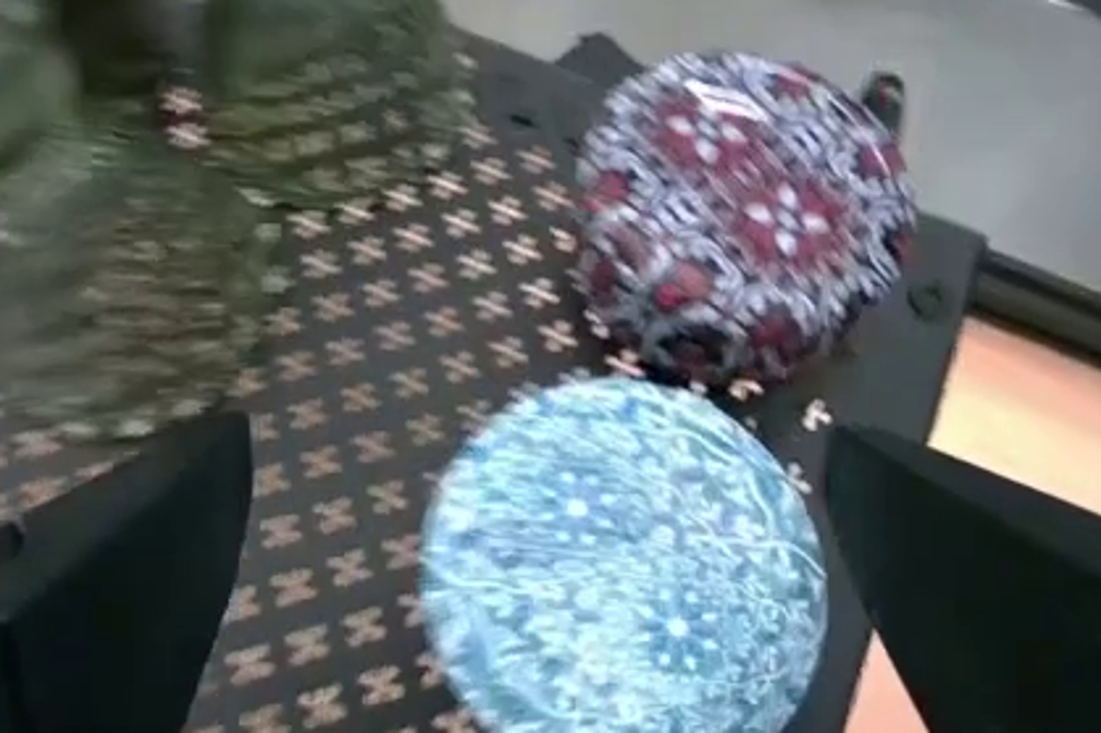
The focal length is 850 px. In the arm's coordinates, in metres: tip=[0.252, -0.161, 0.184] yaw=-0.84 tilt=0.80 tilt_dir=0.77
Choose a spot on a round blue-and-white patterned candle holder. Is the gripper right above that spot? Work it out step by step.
Round blue-and-white patterned candle holder: pixel (624, 579)
Where the gripper would land: (538, 507)
Offset right in the image: about 0.013 m
Offset up in the image: about -0.011 m
Image right, in the arm's axes = (cos(yaw), sin(yaw)) = (cos(-0.84), sin(-0.84)) = (0.667, -0.745)
Image up, in the arm's axes = (-sin(yaw), cos(yaw)) = (0.745, 0.667)
Move = offset right * image right + offset up * image up = 0.013 * (0.667, -0.745) + (-0.011) * (0.745, 0.667) = (0.000, -0.017) m
Target = tip + move = (0.252, -0.161) + (0.000, -0.017) = (0.252, -0.178) m
Length of the move = sqrt(0.000^2 + (-0.017)^2) = 0.017 m
Lined up (within 0.02 m)? 0.017 < 0.02, so yes
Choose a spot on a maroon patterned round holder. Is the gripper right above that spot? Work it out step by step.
Maroon patterned round holder: pixel (747, 195)
Where the gripper would land: (538, 507)
Offset right in the image: about 0.040 m
Offset up in the image: about 0.057 m
Image right, in the arm's axes = (cos(yaw), sin(yaw)) = (cos(-0.84), sin(-0.84)) = (0.667, -0.745)
Image up, in the arm's axes = (-sin(yaw), cos(yaw)) = (0.745, 0.667)
Move = offset right * image right + offset up * image up = 0.040 * (0.667, -0.745) + 0.057 * (0.745, 0.667) = (0.069, 0.008) m
Target = tip + move = (0.252, -0.161) + (0.069, 0.008) = (0.321, -0.153) m
Length of the move = sqrt(0.069^2 + 0.008^2) = 0.069 m
Lined up (within 0.02 m)? 0.069 >= 0.02, so no
